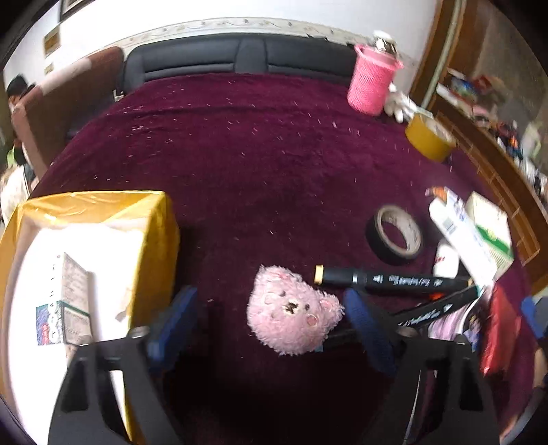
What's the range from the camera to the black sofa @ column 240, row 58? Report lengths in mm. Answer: 920 millimetres.
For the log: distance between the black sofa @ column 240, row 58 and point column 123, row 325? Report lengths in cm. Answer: 134.7 centimetres.
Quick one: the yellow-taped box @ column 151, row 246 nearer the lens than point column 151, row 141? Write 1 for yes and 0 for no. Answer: 1
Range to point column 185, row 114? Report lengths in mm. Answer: 273 millimetres.
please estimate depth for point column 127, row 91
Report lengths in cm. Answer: 90.9 centimetres.
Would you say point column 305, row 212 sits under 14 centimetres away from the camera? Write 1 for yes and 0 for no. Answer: 0
